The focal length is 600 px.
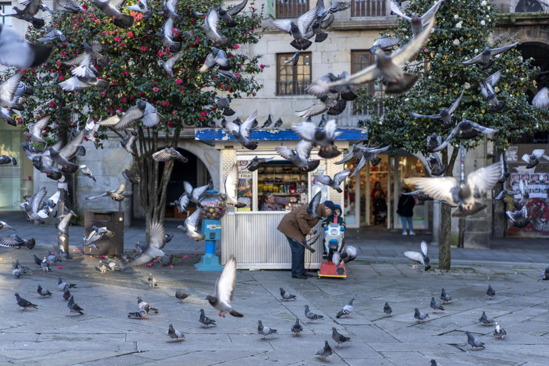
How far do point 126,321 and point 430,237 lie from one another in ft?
40.5

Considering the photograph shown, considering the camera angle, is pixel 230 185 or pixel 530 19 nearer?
pixel 230 185

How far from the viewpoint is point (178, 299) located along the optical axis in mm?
8938

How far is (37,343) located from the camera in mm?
6371

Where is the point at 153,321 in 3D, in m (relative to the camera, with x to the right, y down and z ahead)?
(-1.52, 1.74, 7.56)

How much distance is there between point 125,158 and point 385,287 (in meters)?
11.5

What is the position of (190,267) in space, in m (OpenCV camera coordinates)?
(-1.72, 1.72, 12.27)

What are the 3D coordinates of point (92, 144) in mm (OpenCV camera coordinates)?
(-5881, -1228, 19438)

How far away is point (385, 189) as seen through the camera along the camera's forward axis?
20.3 m

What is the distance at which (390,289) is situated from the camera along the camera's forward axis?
33.5 ft

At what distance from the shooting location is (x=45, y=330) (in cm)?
693

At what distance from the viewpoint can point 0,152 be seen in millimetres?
23328

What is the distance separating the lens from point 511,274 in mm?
12117

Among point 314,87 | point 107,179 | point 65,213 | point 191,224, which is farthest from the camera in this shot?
point 107,179

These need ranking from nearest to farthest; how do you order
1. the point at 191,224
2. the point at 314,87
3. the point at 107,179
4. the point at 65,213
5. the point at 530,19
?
the point at 314,87
the point at 191,224
the point at 65,213
the point at 530,19
the point at 107,179

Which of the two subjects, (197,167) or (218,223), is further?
(197,167)

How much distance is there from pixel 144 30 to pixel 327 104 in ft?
20.9

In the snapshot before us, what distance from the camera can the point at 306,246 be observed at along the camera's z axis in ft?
34.6

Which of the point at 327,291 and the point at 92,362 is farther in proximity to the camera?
the point at 327,291

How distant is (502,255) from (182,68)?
9124mm

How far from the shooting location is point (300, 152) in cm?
783

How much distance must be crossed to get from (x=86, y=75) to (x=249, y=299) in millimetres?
4023

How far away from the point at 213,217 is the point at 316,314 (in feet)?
15.2
